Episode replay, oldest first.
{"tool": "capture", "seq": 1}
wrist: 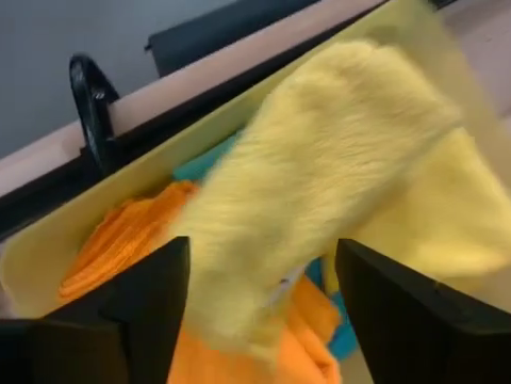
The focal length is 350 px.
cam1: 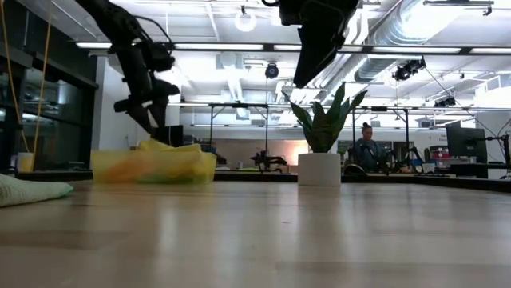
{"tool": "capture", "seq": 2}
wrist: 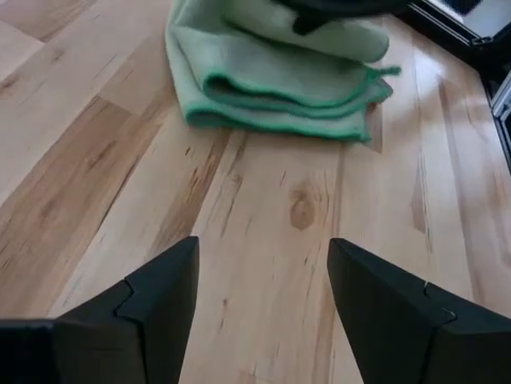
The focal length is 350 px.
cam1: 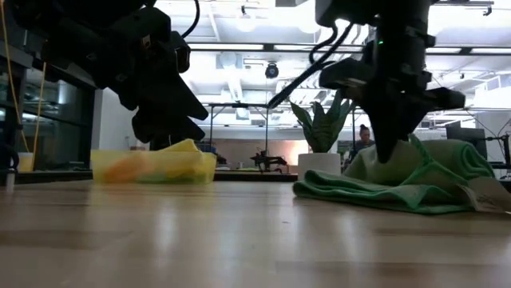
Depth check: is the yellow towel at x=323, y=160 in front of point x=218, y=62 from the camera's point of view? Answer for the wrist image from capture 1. yep
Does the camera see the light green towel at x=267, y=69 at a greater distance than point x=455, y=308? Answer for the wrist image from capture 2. yep
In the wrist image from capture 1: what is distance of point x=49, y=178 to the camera Point x=49, y=178 sits about 8.1 in away.
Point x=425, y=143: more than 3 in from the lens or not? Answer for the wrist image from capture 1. yep
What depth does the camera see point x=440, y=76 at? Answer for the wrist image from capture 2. It's 18.7 in away.
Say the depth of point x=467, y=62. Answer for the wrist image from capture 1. 10.6 in or so.
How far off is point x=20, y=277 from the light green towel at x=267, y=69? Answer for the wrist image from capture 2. I'd say 8.4 in.
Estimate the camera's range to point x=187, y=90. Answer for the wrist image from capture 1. Depth: 8.8 in.
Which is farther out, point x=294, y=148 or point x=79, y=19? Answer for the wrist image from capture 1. Point x=79, y=19 is farther.
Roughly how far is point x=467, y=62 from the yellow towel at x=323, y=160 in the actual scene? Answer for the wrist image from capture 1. I get 7.4 in.
